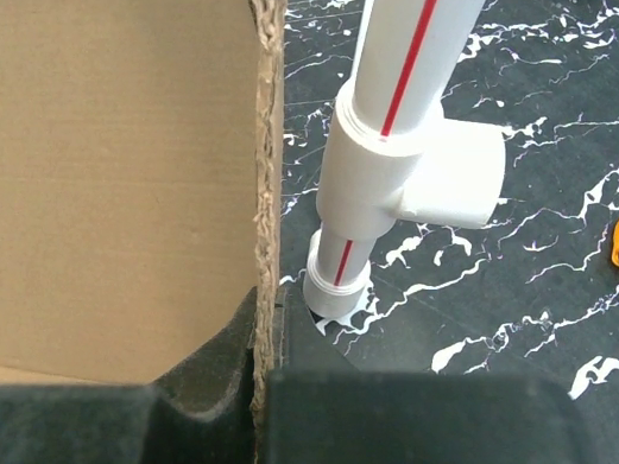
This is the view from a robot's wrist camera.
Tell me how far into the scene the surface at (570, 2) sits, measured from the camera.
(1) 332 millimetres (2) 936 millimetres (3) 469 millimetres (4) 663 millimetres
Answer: (3) 469 millimetres
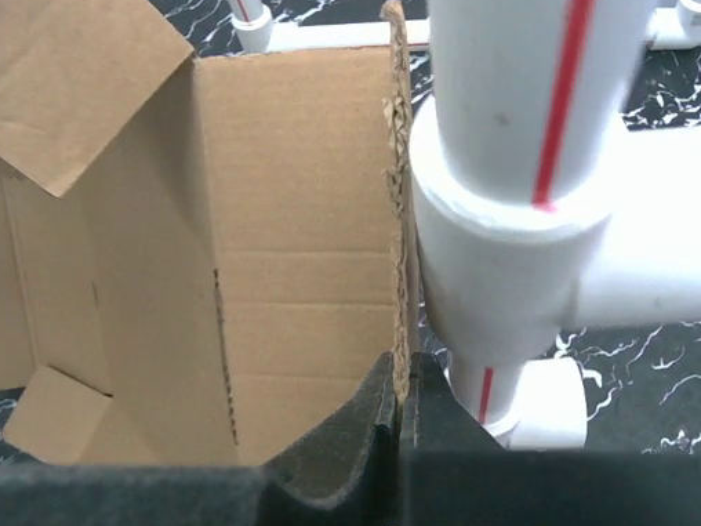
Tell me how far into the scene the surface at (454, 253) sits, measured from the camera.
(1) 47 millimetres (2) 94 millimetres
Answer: (2) 94 millimetres
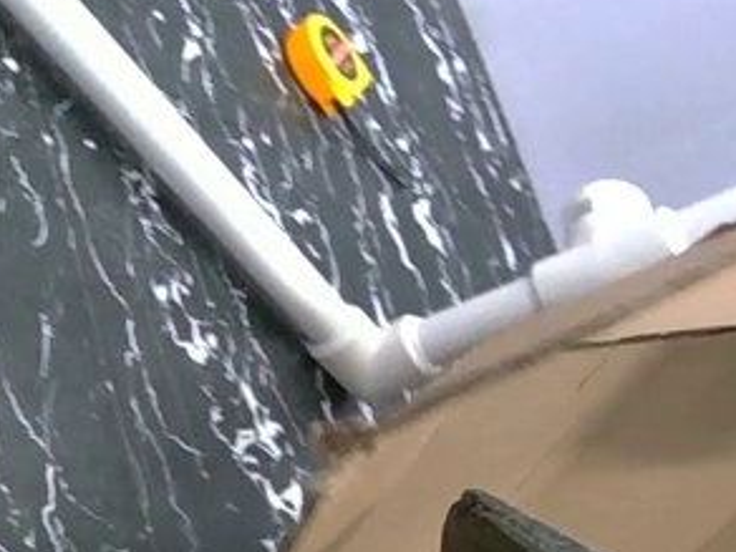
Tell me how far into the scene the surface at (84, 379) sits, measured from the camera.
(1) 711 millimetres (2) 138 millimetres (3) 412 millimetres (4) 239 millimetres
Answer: (3) 412 millimetres
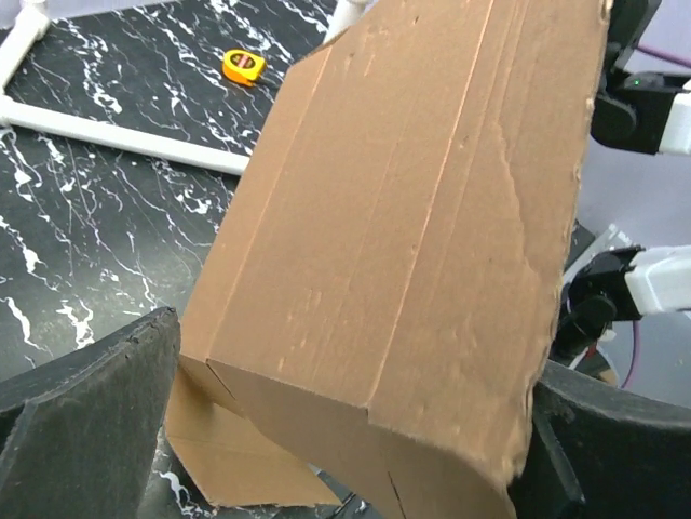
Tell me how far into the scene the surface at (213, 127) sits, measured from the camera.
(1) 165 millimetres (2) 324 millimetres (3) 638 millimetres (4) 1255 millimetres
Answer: (3) 638 millimetres
